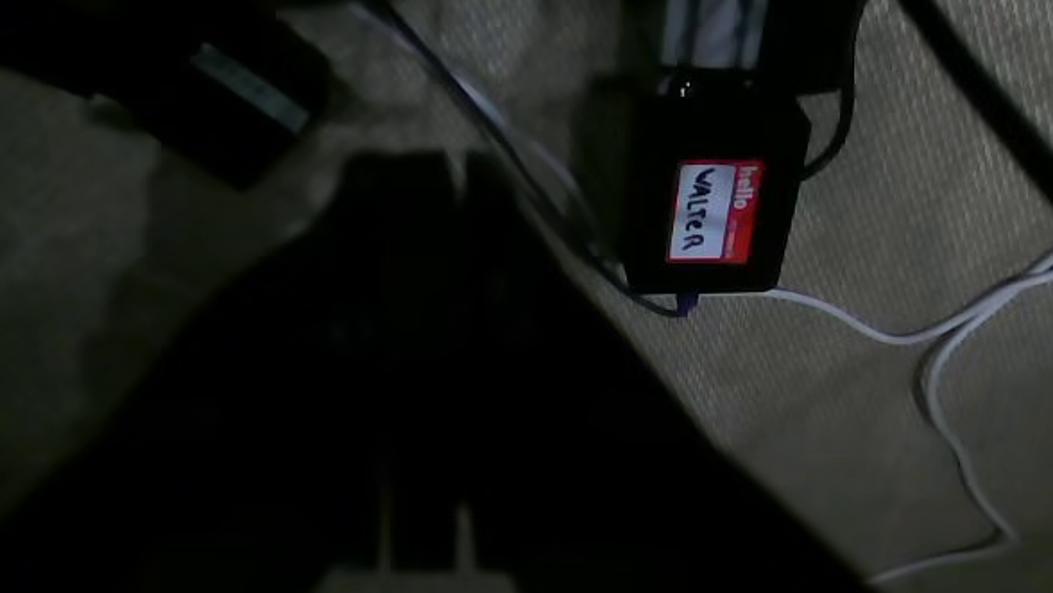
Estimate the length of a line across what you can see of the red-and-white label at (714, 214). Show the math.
Actual size ≈ 6.7 cm
Edges: (708, 263), (721, 160)
Apparent size = √((721 − 708)² + (263 − 160)²) = 104 px
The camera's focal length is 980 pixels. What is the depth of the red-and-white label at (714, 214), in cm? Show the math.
Distance = focal length × actual size / apparent size = 980 × 6.7 / 104 = 63.1 cm
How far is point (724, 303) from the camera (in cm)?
74.9
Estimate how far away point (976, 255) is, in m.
0.710
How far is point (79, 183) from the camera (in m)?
0.656
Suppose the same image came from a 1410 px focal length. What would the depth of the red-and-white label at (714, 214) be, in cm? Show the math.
Distance = focal length × actual size / apparent size = 1410 × 6.7 / 104 = 90.8 cm
